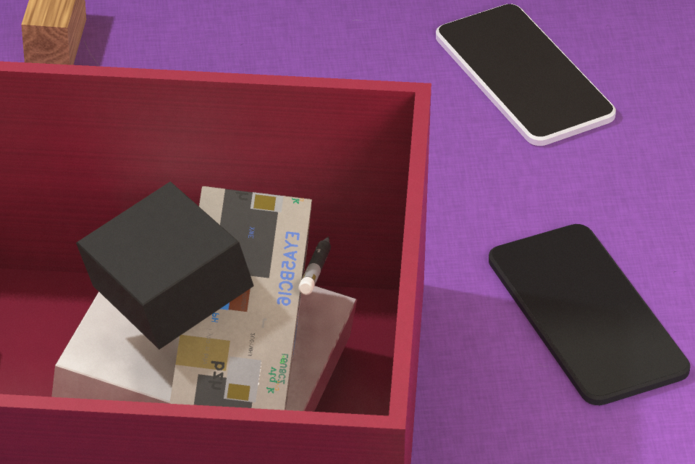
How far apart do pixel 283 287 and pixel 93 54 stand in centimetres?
42.0

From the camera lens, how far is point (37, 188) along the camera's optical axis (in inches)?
72.11

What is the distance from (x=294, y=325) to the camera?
1686 millimetres

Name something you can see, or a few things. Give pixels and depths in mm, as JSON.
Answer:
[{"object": "pen", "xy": [315, 267], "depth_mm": 1715}, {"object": "box", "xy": [165, 264], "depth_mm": 1668}]

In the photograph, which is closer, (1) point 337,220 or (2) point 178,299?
(2) point 178,299

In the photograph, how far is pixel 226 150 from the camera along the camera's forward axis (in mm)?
1800

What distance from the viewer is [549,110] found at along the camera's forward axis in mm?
2001

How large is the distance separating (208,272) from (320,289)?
14.9cm

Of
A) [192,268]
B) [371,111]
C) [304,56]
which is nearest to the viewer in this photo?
[192,268]

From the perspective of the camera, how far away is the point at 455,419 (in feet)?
5.856

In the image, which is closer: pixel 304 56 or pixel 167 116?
pixel 167 116

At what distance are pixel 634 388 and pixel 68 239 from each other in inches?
14.99

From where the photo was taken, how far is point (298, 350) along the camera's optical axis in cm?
175.4

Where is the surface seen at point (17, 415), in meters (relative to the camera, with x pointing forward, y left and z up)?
(1.555, 0.181, -0.100)

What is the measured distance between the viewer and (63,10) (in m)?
2.026

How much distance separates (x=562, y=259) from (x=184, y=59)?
1.118ft

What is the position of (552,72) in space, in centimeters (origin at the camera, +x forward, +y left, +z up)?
(203.4, -14.7, 11.4)

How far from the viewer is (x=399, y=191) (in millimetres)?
1812
